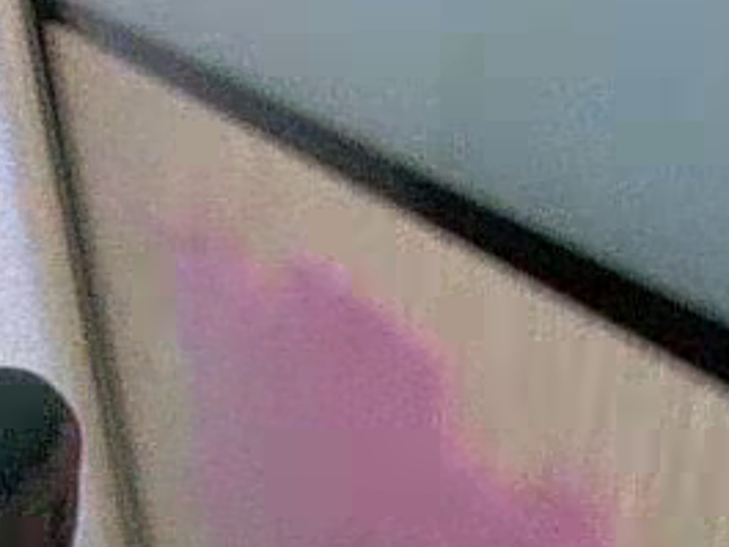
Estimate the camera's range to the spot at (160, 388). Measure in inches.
33.6 inches

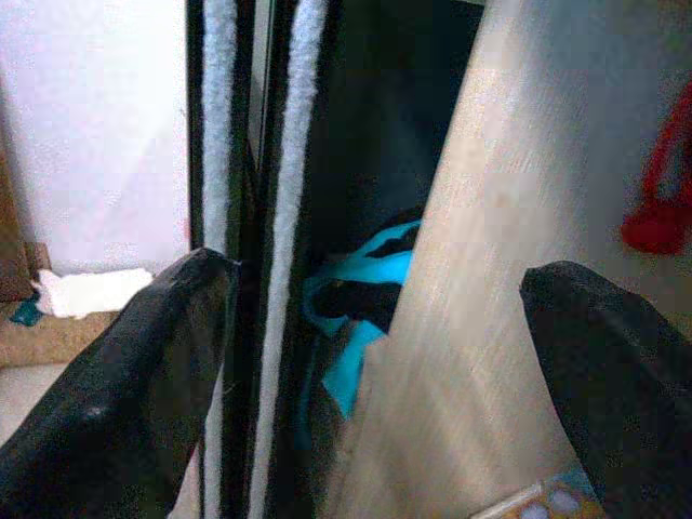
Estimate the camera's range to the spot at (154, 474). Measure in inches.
2.5 inches

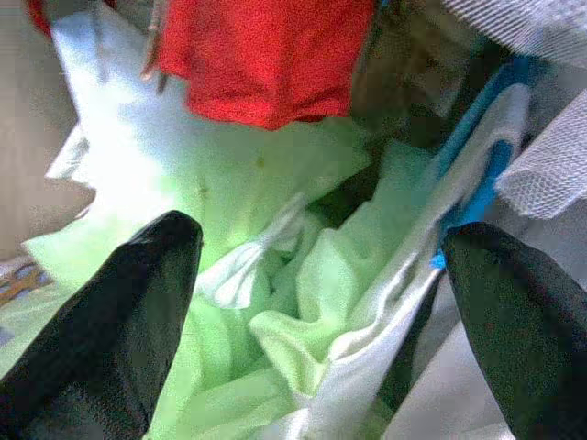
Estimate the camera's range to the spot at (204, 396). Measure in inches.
11.9 inches

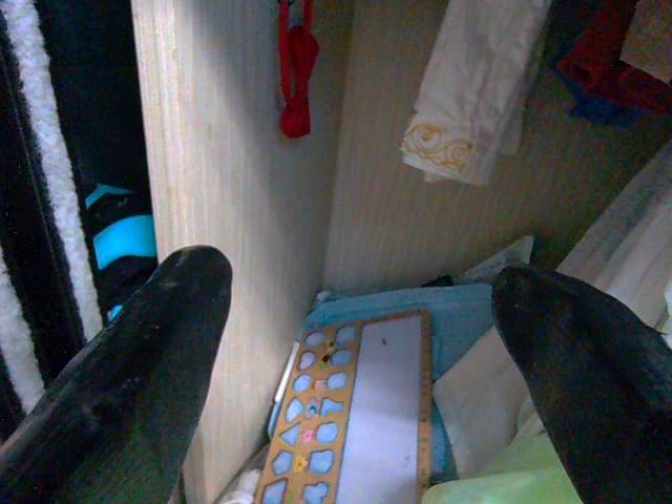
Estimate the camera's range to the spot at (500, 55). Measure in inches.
12.8 inches

